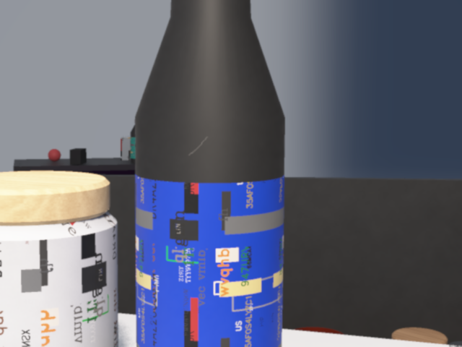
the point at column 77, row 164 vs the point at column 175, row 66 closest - the point at column 175, row 66
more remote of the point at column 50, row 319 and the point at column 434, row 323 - the point at column 434, row 323
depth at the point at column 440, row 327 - 1.4 m
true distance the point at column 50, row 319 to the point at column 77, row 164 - 2.1 m
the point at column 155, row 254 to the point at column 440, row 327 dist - 1.2 m
